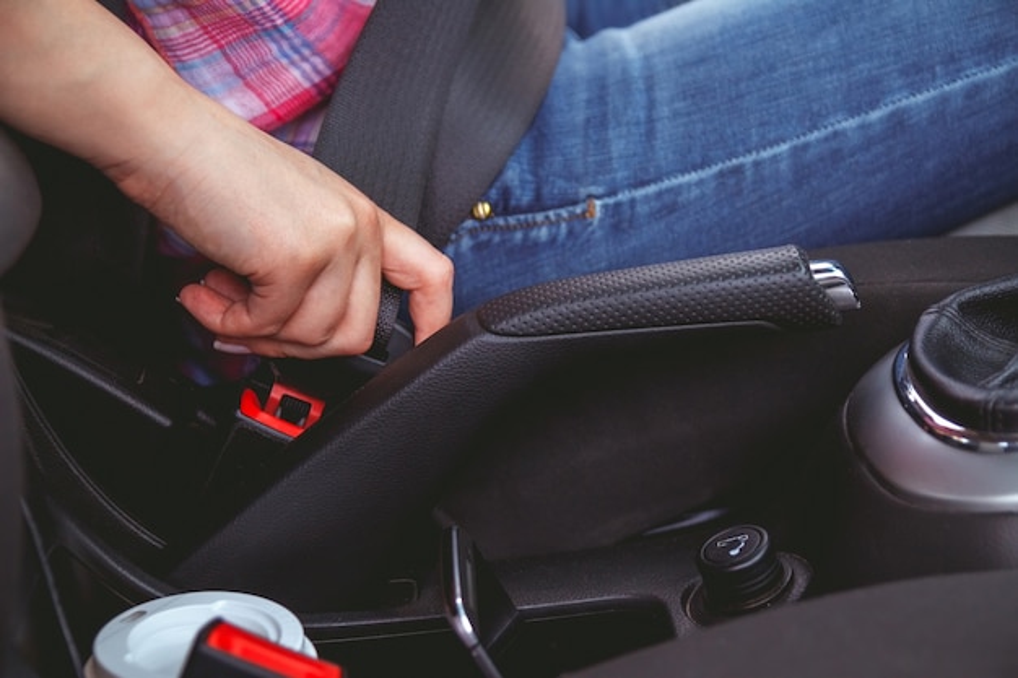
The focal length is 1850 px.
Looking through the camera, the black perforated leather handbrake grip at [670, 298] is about 639mm away.
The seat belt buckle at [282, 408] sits 697mm from the camera.
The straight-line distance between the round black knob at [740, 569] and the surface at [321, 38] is 258mm.
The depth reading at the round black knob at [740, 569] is 633mm.
